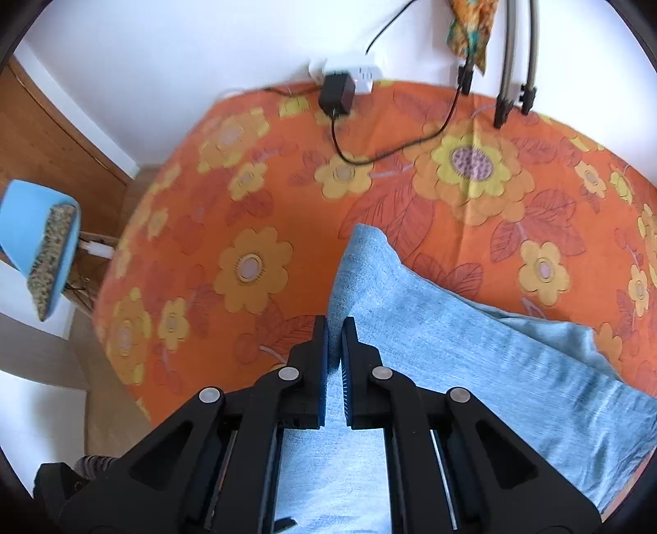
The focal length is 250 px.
Estimate depth: the point at (143, 307). A rough figure will do.
Its depth is about 32 centimetres.
Quick check: how far is the point at (143, 307) from the point at (469, 193)? A rough figure will do.
About 48 centimetres, straight-line.
Given the point at (469, 193) and the point at (412, 392), return the one farther from the camera.
The point at (469, 193) is further away.
How much greater is the camera distance to the point at (152, 136) than to the point at (361, 477)? A rough figure will do.
64 centimetres.
At what distance from the camera does the point at (168, 102) appear? A rough figure will do.
The depth is 56 centimetres.
What's the camera's distance to the point at (467, 111)? A rough figure will do.
That's 29 centimetres.
How far is it from the point at (168, 102) over to the point at (467, 111)? A rough figure will do.
About 80 centimetres apart.
